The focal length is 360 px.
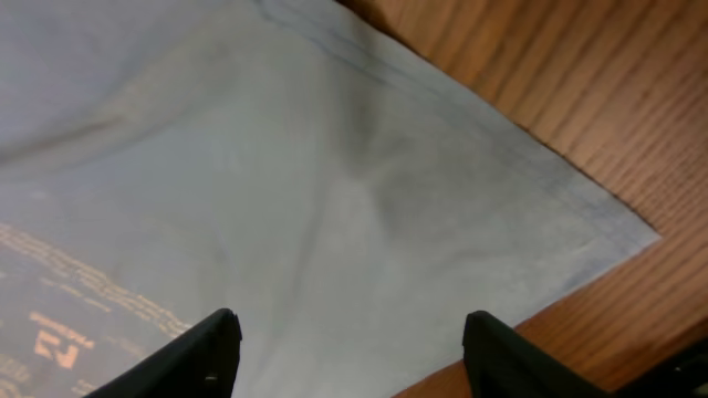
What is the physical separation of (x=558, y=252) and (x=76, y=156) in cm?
27.1

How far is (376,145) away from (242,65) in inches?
2.81

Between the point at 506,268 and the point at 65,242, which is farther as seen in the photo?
the point at 65,242

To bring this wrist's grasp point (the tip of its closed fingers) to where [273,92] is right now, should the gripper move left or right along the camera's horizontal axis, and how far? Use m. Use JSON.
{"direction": "left", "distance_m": 0.036}

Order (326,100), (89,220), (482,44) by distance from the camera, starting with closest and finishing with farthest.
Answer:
(482,44) → (326,100) → (89,220)

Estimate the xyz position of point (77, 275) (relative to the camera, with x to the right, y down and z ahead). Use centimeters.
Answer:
(-20.2, 5.8, 26.2)

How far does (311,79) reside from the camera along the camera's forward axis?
0.161 meters

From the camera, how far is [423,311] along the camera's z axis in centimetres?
21.6

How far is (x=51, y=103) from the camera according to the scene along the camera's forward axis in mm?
193

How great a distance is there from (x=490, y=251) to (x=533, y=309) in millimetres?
47

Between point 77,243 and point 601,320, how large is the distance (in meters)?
0.331

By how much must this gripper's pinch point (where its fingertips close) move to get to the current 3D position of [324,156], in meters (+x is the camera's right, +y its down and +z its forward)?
(-0.013, -0.055, 0.083)

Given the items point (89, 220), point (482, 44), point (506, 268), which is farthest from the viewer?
point (89, 220)

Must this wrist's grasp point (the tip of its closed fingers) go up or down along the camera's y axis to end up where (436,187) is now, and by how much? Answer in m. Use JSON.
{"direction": "up", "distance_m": 0.040}

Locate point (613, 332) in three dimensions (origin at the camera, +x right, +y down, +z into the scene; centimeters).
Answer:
(14.6, 7.5, 19.7)

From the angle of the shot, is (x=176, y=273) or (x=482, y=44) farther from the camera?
(x=176, y=273)

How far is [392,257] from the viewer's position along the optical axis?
200 millimetres

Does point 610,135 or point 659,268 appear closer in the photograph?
point 610,135

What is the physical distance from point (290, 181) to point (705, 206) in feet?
0.622

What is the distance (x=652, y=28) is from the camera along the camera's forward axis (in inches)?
5.06

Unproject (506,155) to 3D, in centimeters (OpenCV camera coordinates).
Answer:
(7.0, -1.9, 16.1)

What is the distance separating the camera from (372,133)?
16.8 cm

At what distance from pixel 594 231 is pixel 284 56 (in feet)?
0.546

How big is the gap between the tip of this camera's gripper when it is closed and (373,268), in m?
0.113

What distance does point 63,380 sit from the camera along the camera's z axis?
348mm

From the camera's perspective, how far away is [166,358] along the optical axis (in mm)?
65

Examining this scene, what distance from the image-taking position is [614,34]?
131 millimetres
